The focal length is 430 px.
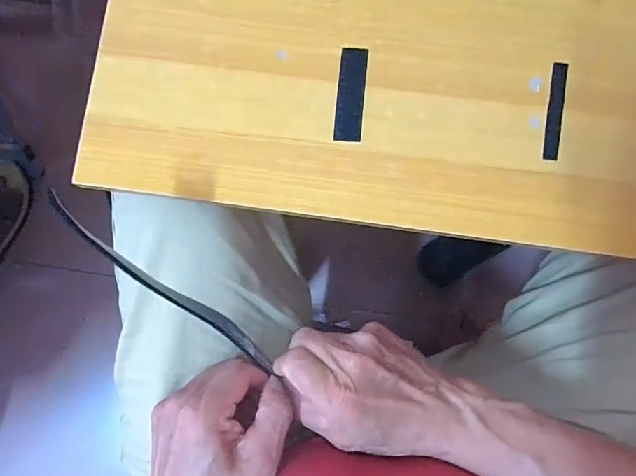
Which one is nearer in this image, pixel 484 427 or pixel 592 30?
pixel 484 427

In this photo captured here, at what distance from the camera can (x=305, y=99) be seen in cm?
31.2

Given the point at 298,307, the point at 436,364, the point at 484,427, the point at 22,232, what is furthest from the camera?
the point at 22,232

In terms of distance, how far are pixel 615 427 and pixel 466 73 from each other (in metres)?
0.306

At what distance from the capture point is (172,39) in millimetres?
317

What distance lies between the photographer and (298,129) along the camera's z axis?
31.1 cm

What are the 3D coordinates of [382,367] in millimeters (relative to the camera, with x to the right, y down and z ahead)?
(42, 84, 281)

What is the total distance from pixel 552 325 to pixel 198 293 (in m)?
0.322

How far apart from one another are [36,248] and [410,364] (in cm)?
83.4

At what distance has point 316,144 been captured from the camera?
30.8 centimetres

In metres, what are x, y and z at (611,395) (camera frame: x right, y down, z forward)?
(0.240, 0.129, 0.352)

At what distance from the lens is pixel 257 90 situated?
0.315 meters

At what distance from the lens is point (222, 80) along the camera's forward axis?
316mm

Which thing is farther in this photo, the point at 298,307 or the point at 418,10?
the point at 298,307

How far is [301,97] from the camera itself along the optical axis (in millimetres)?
313

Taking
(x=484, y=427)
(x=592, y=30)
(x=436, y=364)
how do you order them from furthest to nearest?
(x=436, y=364)
(x=592, y=30)
(x=484, y=427)

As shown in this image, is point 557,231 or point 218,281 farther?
point 218,281

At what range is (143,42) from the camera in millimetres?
316

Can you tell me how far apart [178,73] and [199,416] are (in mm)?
238

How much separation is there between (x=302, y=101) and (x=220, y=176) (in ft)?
0.266

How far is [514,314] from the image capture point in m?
0.443

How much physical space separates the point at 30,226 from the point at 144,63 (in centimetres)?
68.1

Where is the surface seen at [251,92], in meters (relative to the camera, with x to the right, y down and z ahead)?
(-0.048, -0.106, 0.315)
